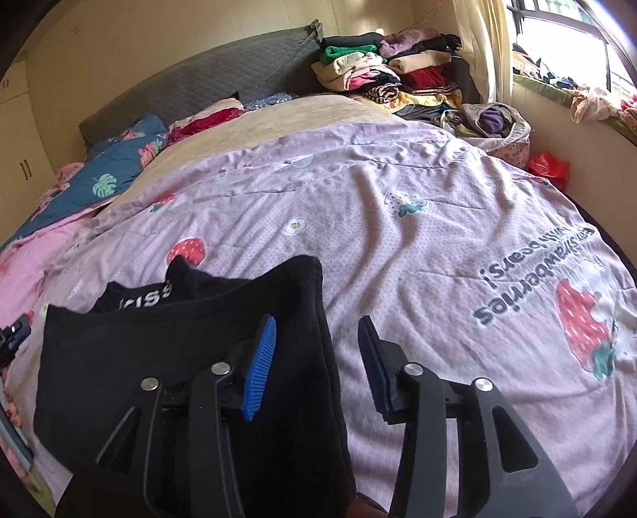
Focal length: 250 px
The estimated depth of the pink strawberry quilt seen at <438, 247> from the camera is 8 inches.
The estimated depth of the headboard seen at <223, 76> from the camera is 51 inches.
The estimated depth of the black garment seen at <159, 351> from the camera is 6 inches.
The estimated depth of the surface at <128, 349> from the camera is 6 inches.
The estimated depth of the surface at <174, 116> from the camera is 53 inches.
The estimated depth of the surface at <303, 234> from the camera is 11 inches.
